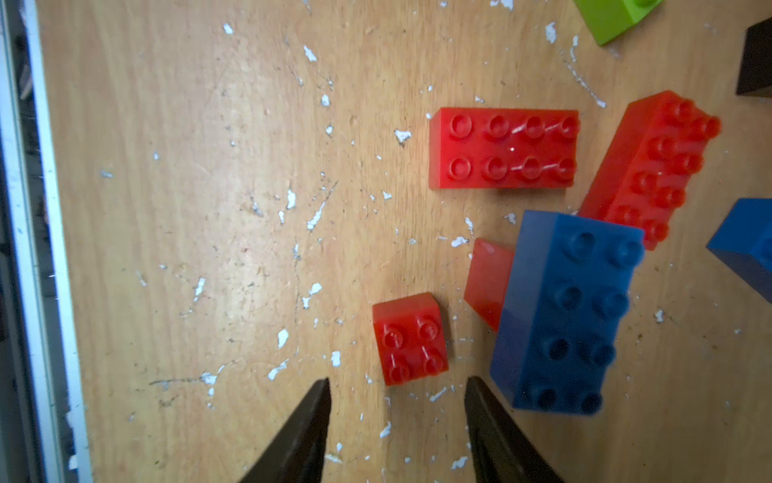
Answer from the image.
Identify the one closer to the camera: the red square lego brick at [652, 159] or the glossy blue oblong plastic brick at [577, 257]. -> The glossy blue oblong plastic brick
